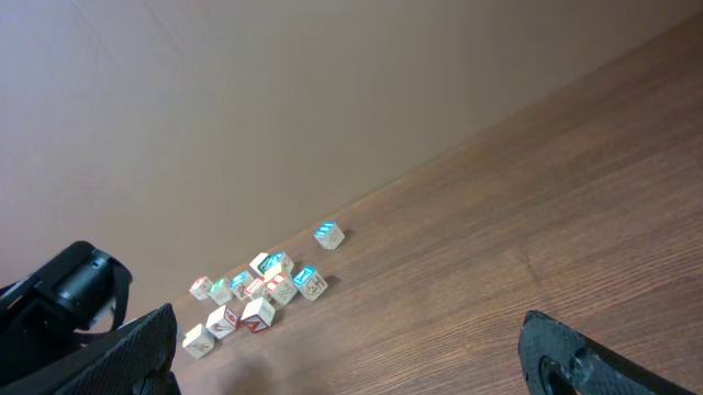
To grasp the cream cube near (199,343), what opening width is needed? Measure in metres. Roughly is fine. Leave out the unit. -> 0.04
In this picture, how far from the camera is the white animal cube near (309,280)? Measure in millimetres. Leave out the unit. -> 459
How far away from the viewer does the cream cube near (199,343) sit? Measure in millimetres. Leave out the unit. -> 506
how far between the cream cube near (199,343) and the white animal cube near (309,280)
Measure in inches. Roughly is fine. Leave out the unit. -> 8
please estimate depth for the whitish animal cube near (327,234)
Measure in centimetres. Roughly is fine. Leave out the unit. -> 54
